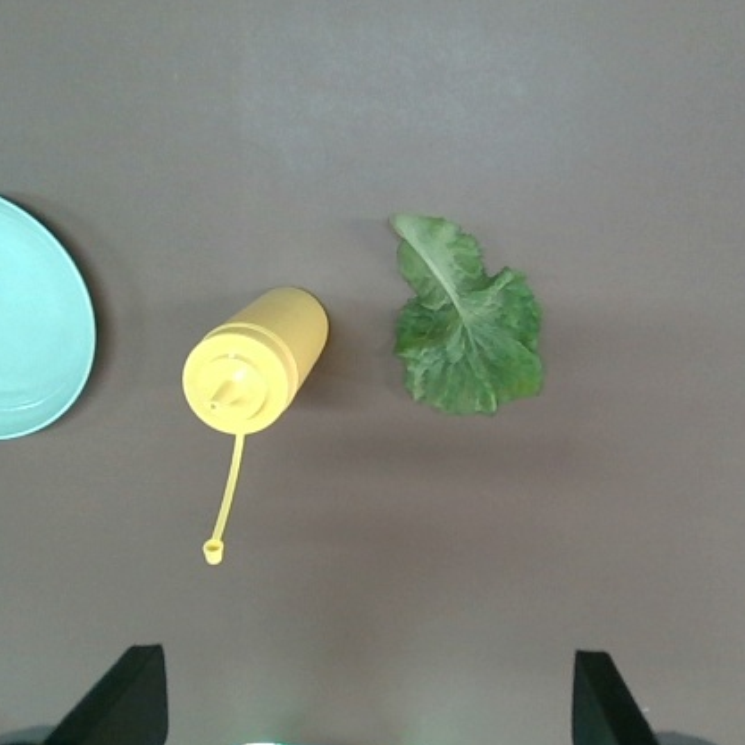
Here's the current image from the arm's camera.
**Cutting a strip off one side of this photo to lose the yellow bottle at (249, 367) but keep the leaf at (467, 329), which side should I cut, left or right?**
left

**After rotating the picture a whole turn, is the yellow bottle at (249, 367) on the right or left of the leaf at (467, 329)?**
left

